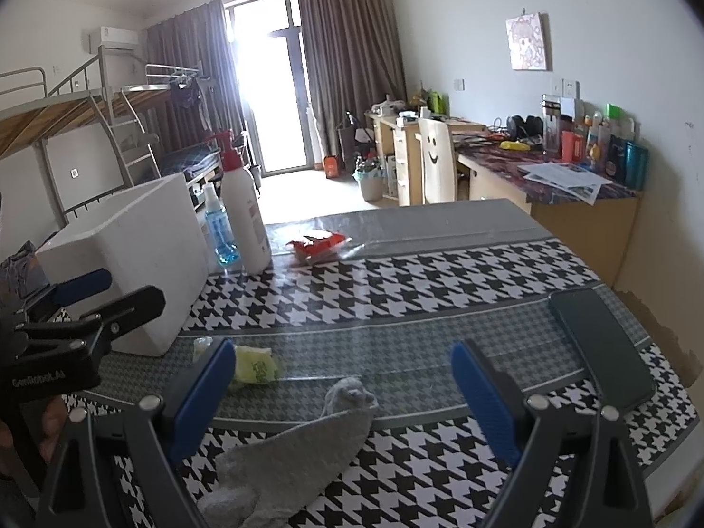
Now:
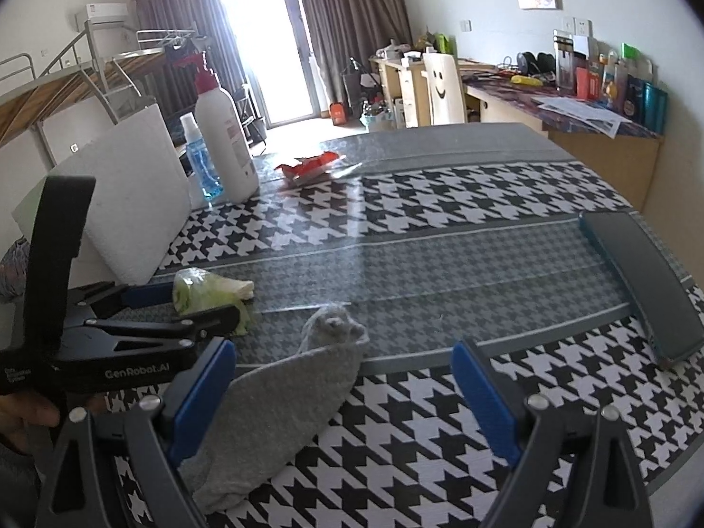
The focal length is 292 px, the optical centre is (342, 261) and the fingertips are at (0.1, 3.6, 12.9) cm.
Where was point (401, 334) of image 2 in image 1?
[401, 399]
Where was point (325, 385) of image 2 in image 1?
[347, 437]
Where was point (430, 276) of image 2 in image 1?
[423, 354]
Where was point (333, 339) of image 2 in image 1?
[352, 404]
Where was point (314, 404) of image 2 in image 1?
[339, 451]
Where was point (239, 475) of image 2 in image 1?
[281, 505]
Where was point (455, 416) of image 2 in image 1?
[441, 457]
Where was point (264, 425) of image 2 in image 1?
[300, 467]
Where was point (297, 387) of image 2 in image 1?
[326, 439]
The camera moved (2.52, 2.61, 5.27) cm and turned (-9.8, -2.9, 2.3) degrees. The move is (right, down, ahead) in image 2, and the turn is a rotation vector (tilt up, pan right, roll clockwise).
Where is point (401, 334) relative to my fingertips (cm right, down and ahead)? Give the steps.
Match in image 1: (401, 399)
Lens distortion: too large to triangulate
Depth ≈ 16.2 cm
Right of the camera ≈ 3.4 cm
Down from the camera ≈ 4.2 cm
From the fingertips = (right, down, depth) − fingertips = (3.4, 4.2, 16.2) − (0.1, 3.6, 12.9) = (3.3, 0.6, 3.3) cm
If I closed now, would that point be between the fingertips? no
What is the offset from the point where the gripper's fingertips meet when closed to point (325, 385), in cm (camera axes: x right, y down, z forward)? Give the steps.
Match in image 1: (347, 437)
Lens distortion: too large to triangulate
Depth ≈ 13.6 cm
Right of the camera ≈ -0.8 cm
Down from the camera ≈ 6.1 cm
From the fingertips = (right, down, depth) − fingertips = (-0.8, 6.1, 13.6) − (0.1, 3.6, 12.9) = (-0.9, 2.5, 0.7) cm
If I closed now, would that point be between the fingertips? no
